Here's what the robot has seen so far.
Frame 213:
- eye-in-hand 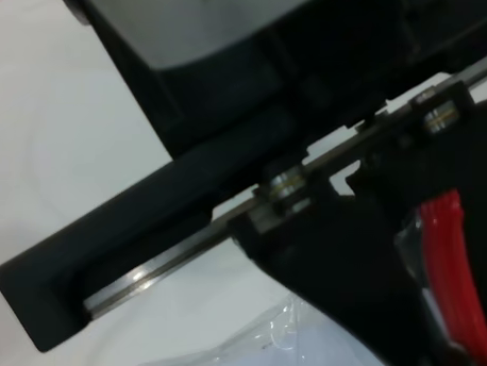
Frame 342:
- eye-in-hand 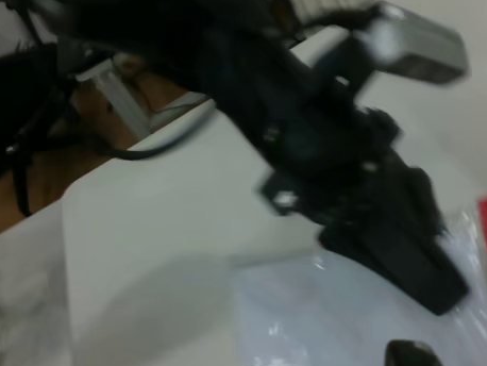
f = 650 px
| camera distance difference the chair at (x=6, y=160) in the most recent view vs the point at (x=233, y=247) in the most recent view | 155.4 cm. |
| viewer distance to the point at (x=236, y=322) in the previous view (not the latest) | 29.3 cm. |
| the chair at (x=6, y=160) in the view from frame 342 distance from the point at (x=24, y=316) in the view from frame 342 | 155.4 cm. |
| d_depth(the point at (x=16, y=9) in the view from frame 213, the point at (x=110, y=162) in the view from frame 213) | 18.1 cm. |
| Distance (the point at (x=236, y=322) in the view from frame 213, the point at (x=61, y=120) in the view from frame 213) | 23.1 cm. |
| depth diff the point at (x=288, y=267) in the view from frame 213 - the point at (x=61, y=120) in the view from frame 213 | -33.8 cm. |
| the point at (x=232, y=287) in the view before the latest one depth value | 31.1 cm. |
